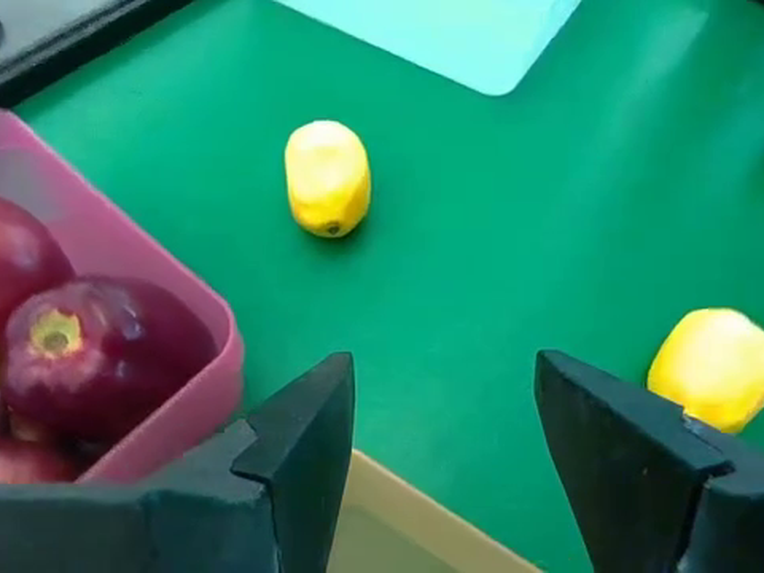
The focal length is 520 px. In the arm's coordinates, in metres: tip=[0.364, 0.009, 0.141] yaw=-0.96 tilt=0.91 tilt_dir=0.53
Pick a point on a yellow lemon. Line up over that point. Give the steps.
Yellow lemon: at (713, 373)
Going straight down, the gripper lands at: (397, 475)
Offset right in the picture ≈ 0.142 m
Offset up in the picture ≈ 0.047 m
Picture right, in the arm's axes = (cos(yaw), sin(yaw)) = (cos(-0.96), sin(-0.96)) = (0.574, -0.819)
Picture up, in the arm's axes = (-sin(yaw), cos(yaw)) = (0.819, 0.574)
Move = offset right × picture right + offset up × picture up = 0.142 × (0.574, -0.819) + 0.047 × (0.819, 0.574) = (0.120, -0.089) m
Target = tip + move = (0.364, 0.009) + (0.120, -0.089) = (0.484, -0.080) m
Length of the move = √(0.120² + (-0.089)²) = 0.149 m
Lined up already (within 0.02 m)? 0.149 ≥ 0.02, so no
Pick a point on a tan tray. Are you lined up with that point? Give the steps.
Tan tray: at (401, 535)
Going straight down, the gripper lands at: (397, 475)
Offset right in the picture ≈ 0.007 m
Offset up in the picture ≈ -0.014 m
Picture right, in the arm's axes = (cos(yaw), sin(yaw)) = (cos(-0.96), sin(-0.96)) = (0.574, -0.819)
Picture up, in the arm's axes = (-sin(yaw), cos(yaw)) = (0.819, 0.574)
Move = offset right × picture right + offset up × picture up = 0.007 × (0.574, -0.819) + (-0.014) × (0.819, 0.574) = (-0.007, -0.014) m
Target = tip + move = (0.364, 0.009) + (-0.007, -0.014) = (0.357, -0.005) m
Length of the move = √((-0.007)² + (-0.014)²) = 0.016 m
Lined up (within 0.02 m)? 0.016 < 0.02, so yes
